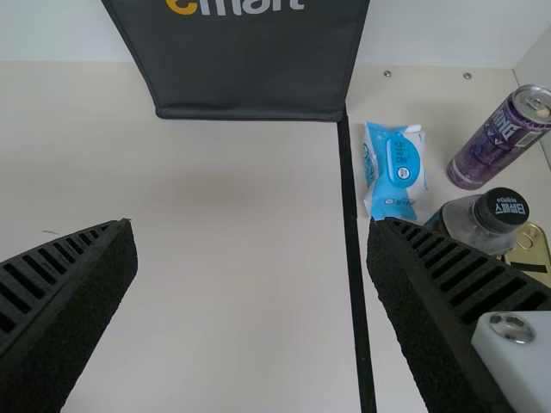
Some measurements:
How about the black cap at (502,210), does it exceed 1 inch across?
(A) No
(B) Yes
B
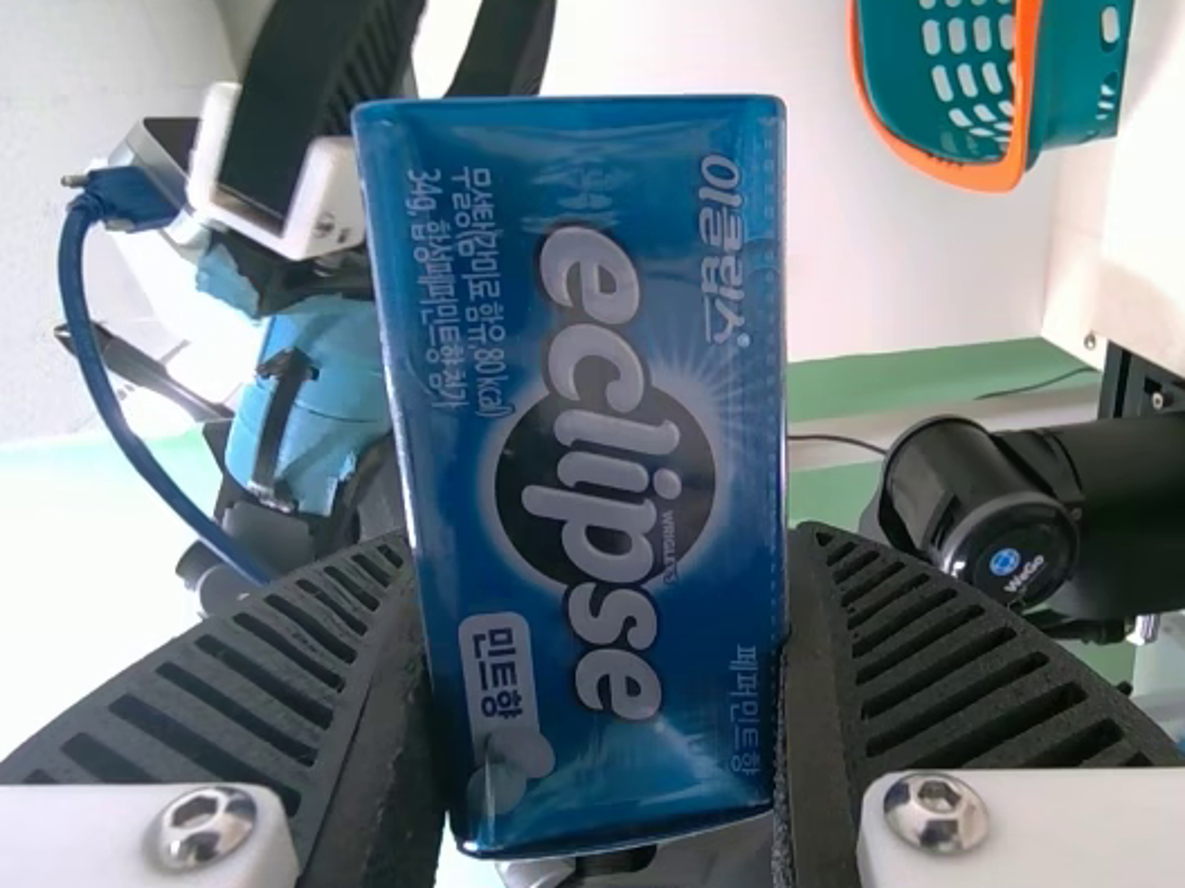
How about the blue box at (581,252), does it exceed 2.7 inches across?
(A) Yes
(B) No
B
